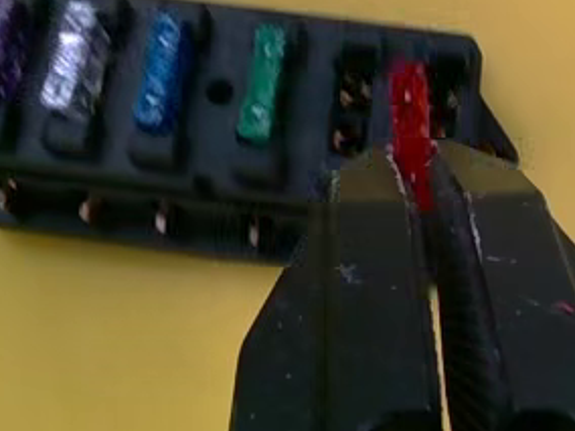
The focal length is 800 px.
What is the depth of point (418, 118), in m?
0.112
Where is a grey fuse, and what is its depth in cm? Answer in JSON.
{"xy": [77, 73], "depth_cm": 13.6}
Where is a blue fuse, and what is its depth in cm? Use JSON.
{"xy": [167, 63], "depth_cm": 13.6}
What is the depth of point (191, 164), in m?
0.135
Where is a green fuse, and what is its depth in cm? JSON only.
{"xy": [256, 120], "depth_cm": 13.3}
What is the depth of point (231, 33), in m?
0.143
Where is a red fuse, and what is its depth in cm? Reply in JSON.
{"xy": [409, 90], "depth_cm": 11.7}
